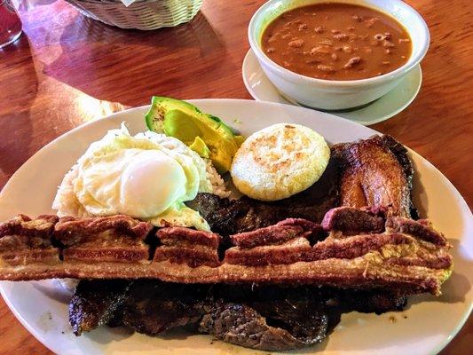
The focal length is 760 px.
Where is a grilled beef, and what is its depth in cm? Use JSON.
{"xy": [224, 309], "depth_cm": 48.6}
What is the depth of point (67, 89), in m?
0.68
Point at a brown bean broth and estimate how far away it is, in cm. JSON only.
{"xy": [337, 42], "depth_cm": 61.5}
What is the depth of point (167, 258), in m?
0.48
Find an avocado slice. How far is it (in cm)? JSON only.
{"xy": [194, 130], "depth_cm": 59.4}
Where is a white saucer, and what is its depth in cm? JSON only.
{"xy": [355, 115], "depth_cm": 61.1}
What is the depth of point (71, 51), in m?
0.72
